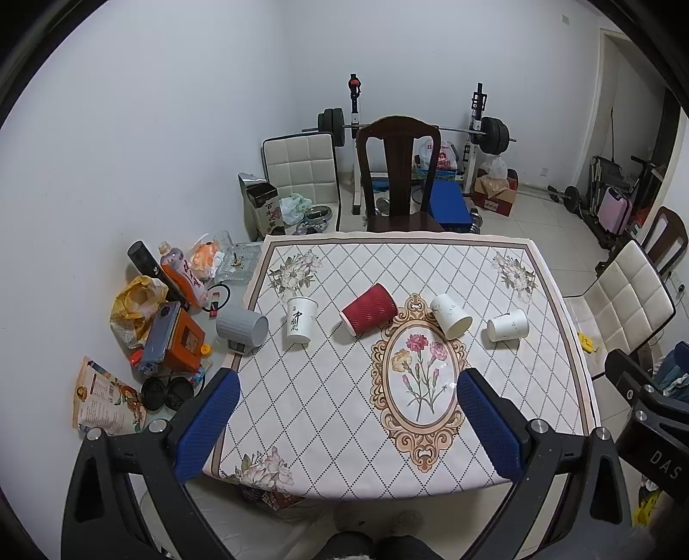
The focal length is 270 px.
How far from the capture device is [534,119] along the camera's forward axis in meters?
1.62

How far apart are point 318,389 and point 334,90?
7.195 ft

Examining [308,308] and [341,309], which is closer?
[308,308]

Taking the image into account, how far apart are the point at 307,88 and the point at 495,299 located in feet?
6.93

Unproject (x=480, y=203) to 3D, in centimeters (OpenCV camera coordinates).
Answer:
(118.7, -77.9, 203.3)

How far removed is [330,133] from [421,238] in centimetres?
86.8

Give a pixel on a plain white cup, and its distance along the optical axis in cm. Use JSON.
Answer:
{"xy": [451, 315], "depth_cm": 52.7}

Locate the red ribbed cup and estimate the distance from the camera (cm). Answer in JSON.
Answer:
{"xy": [369, 308], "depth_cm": 55.0}

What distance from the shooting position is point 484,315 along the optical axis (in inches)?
23.18

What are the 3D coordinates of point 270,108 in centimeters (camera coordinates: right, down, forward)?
(-46.8, -112.7, 129.3)

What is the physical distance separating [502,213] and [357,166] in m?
1.39

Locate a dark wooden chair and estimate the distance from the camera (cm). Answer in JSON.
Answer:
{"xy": [398, 172], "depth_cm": 121.8}

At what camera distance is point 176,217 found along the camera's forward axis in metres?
0.69

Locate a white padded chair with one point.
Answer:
(625,297)

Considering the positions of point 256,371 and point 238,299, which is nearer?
point 256,371

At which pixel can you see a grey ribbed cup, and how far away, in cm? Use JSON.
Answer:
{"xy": [242, 325], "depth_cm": 53.8}

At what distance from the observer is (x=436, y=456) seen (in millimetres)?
406

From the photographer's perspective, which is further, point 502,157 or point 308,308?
point 502,157

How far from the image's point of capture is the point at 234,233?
1.08 metres

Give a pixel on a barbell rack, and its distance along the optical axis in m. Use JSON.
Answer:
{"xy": [476, 107], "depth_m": 1.523}

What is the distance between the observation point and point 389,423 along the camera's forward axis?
18.10 inches

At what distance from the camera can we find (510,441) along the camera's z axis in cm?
6.7

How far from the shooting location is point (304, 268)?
2.396 feet
